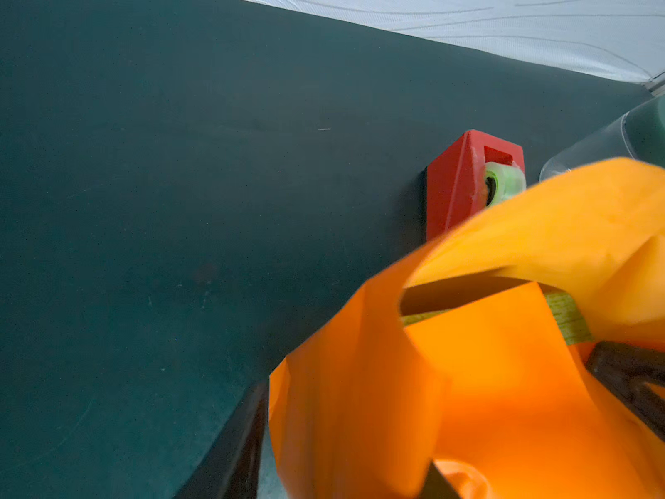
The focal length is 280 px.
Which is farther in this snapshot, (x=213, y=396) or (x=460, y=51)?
(x=460, y=51)

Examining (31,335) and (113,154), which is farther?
(113,154)

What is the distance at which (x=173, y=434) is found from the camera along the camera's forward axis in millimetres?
185

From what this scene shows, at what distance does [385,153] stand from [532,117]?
247mm

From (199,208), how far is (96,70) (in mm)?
156

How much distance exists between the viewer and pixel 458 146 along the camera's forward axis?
26.1 centimetres

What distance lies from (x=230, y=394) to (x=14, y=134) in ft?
0.837

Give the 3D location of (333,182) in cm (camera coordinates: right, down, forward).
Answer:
(0.0, -6.2, 27.5)

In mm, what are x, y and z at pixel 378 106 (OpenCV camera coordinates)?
(52, -154, 321)

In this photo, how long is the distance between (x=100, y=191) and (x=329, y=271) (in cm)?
19.6

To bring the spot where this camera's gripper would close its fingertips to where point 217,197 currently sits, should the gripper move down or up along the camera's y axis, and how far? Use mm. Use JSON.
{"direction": "up", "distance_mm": 91}

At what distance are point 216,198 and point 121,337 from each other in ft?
0.395

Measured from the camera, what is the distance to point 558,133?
402mm

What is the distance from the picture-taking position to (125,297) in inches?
7.75

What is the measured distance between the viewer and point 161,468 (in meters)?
0.178

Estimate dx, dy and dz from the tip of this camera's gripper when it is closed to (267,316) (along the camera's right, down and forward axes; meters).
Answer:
(-0.046, 0.002, 0.128)

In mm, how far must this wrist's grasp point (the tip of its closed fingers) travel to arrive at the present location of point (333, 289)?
151

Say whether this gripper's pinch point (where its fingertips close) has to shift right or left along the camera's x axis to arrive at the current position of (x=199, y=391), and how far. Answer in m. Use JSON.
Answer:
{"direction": "left", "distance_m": 0.088}

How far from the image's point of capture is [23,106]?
0.688 feet

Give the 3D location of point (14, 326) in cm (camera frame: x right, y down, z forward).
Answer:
(-21.1, 4.8, 17.3)

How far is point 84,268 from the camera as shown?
19.4cm

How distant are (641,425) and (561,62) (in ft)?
1.747

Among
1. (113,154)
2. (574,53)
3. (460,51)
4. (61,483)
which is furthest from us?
(574,53)

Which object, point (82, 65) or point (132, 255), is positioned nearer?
point (132, 255)

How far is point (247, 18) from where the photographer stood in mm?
304

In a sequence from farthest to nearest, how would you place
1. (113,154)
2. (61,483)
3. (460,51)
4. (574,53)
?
(574,53), (460,51), (113,154), (61,483)

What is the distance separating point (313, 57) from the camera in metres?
0.314
